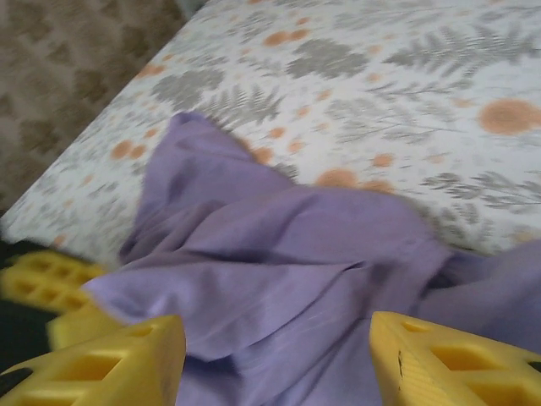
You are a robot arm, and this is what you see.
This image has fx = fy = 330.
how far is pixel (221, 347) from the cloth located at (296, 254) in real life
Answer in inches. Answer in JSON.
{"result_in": 3.4}
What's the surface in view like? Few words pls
White with a grey and orange plant print
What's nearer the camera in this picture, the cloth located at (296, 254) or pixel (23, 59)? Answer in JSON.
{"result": "cloth located at (296, 254)"}
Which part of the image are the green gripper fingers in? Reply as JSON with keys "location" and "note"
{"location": "bottom left and bottom right", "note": "the gripper fingers are yellow, not green"}
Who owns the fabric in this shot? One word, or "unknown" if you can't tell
Unknown
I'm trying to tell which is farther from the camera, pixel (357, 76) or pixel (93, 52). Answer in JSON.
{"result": "pixel (93, 52)"}
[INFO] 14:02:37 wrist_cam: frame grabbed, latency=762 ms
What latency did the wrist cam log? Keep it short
762 ms
